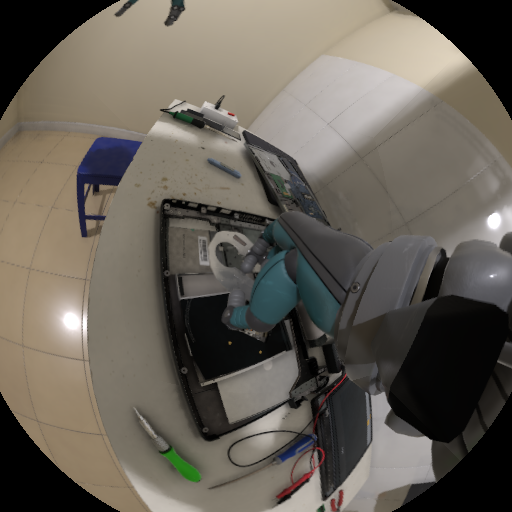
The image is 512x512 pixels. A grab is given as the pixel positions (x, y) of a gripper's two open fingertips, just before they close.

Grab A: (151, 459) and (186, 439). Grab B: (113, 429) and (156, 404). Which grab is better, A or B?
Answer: A

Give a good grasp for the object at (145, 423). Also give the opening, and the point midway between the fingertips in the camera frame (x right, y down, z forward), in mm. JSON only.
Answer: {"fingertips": [[152, 454], [179, 441]], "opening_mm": 39, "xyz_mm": [-96, 205, 85]}

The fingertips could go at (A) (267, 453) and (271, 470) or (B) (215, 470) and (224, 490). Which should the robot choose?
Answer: A

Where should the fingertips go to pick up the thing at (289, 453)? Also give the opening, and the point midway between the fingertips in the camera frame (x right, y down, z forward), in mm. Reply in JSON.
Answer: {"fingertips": [[283, 443], [292, 457]], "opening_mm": 51, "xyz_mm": [52, 310, 148]}

